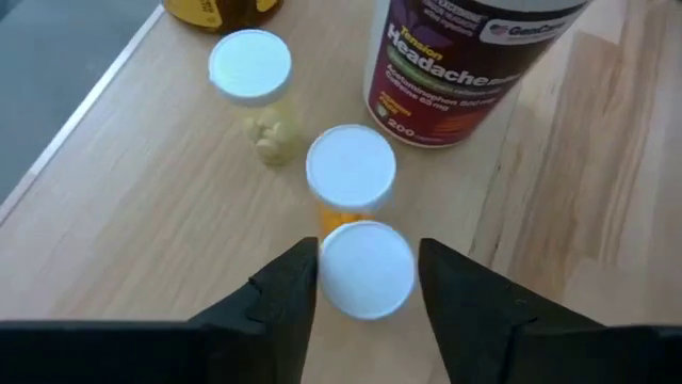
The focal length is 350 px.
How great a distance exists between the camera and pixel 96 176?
6.68 inches

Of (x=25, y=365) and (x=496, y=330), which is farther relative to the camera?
(x=496, y=330)

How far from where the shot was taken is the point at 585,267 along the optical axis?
189 mm

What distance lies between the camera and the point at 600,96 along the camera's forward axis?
21.8 centimetres

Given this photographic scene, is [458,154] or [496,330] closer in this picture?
[496,330]

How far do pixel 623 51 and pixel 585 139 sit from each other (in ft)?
0.24

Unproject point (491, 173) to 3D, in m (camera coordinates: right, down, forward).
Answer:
(0.087, -0.012, 0.201)

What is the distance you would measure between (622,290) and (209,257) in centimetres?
21.9

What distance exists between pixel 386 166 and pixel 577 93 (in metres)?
0.19

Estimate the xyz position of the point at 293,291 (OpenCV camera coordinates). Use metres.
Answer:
(-0.010, 0.020, 0.070)

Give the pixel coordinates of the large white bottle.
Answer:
[458,64]

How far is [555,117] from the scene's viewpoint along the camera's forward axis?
21.3 cm

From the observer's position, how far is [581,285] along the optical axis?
0.611 feet

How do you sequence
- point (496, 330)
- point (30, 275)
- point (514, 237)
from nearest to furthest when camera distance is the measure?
point (496, 330)
point (30, 275)
point (514, 237)

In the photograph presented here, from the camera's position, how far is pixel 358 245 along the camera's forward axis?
90 millimetres

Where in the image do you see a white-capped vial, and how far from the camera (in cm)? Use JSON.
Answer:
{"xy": [366, 270], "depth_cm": 8.8}

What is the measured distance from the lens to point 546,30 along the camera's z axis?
0.340 feet

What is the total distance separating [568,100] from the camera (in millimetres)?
216

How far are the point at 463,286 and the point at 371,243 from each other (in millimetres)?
25
